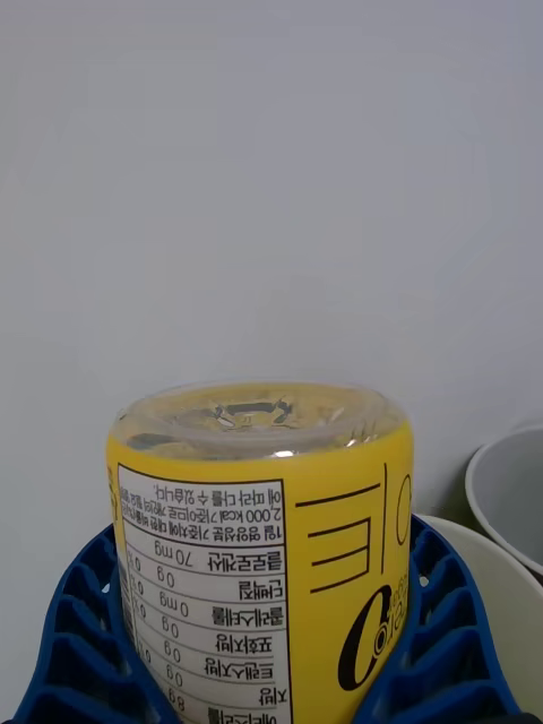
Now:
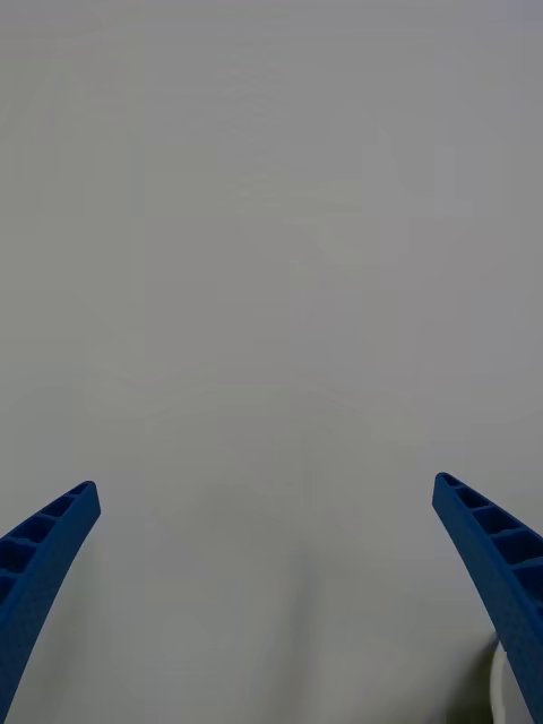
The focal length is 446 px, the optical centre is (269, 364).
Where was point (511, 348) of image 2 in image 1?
[483, 256]
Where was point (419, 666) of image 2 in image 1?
[422, 471]
